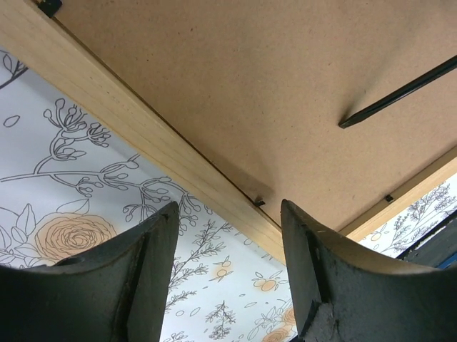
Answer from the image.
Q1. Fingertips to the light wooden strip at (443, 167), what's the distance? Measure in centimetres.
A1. 13.9 cm

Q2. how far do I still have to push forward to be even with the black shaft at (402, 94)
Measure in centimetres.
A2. 2.3 cm

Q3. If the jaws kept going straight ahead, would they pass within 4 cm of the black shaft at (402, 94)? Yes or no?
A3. No

